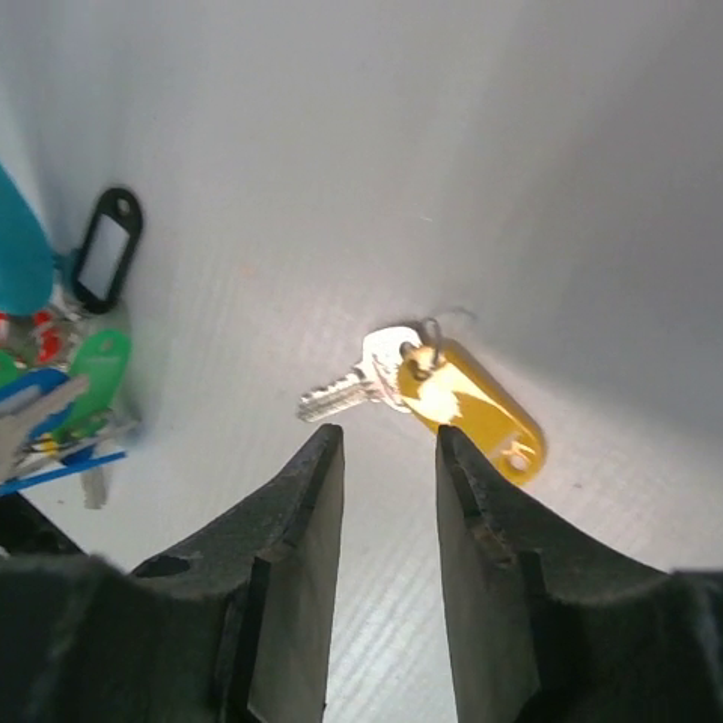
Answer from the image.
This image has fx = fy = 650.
Viewed from the camera, which direction does the black-framed tag at (x=104, y=259) move if it trades places with the yellow tag at (x=454, y=395): right or left? Right
Copying the photo's arrangement of the yellow tag at (x=454, y=395) and the black-framed tag at (x=104, y=259) onto a shelf, which side would the black-framed tag at (x=104, y=259) occupy, left or right? Left
